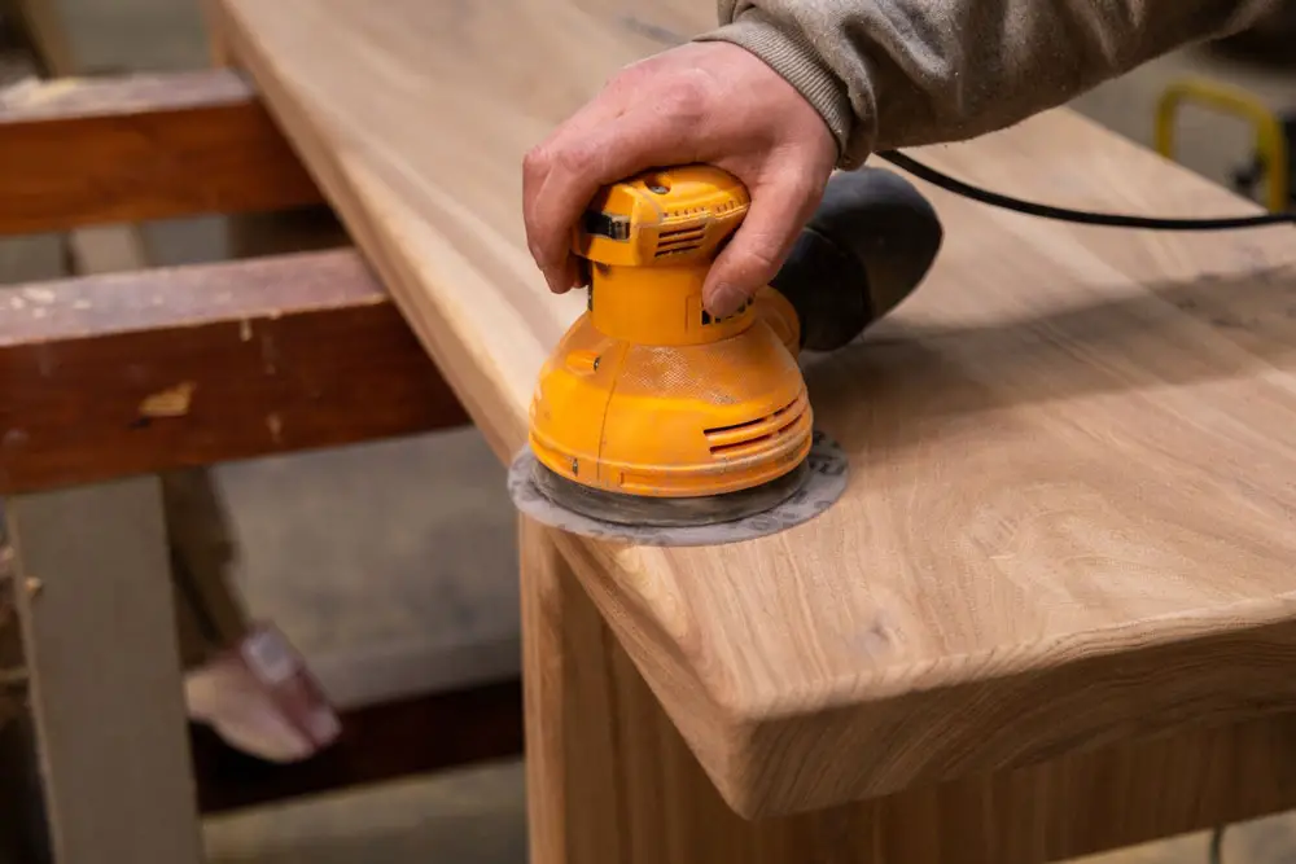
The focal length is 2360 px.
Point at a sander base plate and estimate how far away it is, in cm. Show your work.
Pixel: (682, 513)
Edge pixels: (519, 508), (840, 495)
Size in the image = √((840 - 519)² + (508 - 495)²) = 321 px
True size ≈ 12.4 cm
Depth = focal length · true size / size in the image = 2360 · 12.4 / 321 = 91.2 cm
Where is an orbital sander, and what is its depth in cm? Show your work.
Pixel: (704, 375)
Edge pixels: (556, 526), (879, 169)
Size in the image = √((879 - 556)² + (526 - 169)²) = 481 px
True size ≈ 18.5 cm
Depth = focal length · true size / size in the image = 2360 · 18.5 / 481 = 90.8 cm
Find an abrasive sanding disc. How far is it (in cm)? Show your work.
Pixel: (708, 534)
Edge pixels: (521, 511), (840, 495)
Size in the image = √((840 - 521)² + (511 - 495)²) = 319 px
True size ≈ 12.4 cm
Depth = focal length · true size / size in the image = 2360 · 12.4 / 319 = 91.7 cm
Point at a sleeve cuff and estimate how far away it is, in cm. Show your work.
Pixel: (793, 68)
Edge pixels: (738, 18), (853, 123)
Size in the image = √((853 - 738)² + (123 - 18)²) = 156 px
True size ≈ 6.0 cm
Depth = focal length · true size / size in the image = 2360 · 6.0 / 156 = 90.8 cm
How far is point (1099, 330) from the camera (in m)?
1.077
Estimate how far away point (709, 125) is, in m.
0.879
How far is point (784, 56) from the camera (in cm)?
89.8
